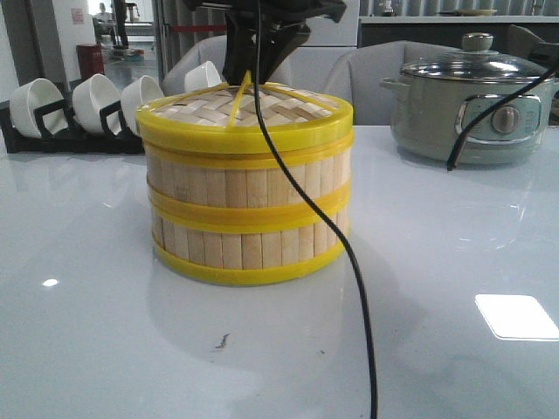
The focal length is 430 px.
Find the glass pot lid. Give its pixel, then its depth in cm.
(477, 60), 69.9 cm
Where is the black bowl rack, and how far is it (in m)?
(58, 133), 0.845 m
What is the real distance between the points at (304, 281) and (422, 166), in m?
0.400
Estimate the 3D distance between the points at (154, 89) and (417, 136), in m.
0.487
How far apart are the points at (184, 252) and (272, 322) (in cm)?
10.9
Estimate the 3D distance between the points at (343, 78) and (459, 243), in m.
0.706
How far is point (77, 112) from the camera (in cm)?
75.8
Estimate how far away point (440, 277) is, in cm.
41.9
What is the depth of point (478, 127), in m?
0.634
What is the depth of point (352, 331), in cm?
34.8
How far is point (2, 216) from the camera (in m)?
0.545
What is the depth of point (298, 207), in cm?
38.2
